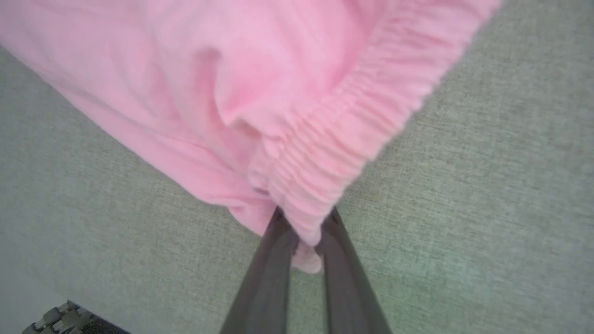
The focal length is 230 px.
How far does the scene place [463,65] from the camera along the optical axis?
0.096m

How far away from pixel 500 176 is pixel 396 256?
0.052 m

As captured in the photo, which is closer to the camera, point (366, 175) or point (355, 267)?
point (355, 267)

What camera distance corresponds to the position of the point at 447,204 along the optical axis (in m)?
0.093

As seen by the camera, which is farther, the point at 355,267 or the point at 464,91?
the point at 464,91

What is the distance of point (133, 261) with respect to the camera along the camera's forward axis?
0.122 meters

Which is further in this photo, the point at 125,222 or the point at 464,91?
the point at 125,222

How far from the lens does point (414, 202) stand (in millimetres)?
96

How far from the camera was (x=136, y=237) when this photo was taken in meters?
0.122

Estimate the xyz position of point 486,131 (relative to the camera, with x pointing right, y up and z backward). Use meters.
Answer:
(0.077, 0.014, -0.092)

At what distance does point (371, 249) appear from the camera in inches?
3.85

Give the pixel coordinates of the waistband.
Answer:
[352,116]

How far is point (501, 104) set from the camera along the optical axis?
0.302 feet

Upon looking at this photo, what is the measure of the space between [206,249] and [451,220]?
11.1 centimetres

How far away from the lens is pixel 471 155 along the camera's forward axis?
0.092 metres

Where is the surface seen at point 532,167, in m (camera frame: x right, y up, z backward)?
(0.093, 0.000, -0.088)

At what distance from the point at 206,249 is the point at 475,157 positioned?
0.127 m

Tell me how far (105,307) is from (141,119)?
0.111 m
